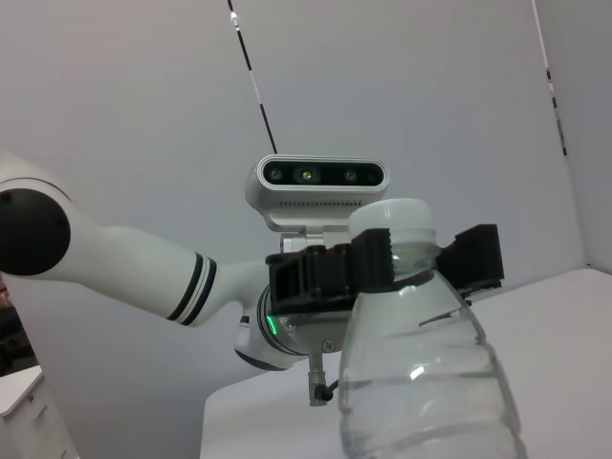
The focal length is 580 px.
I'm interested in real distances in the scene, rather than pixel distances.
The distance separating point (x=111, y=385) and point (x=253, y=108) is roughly 437mm.
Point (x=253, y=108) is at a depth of 779mm.
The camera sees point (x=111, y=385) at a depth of 824mm.
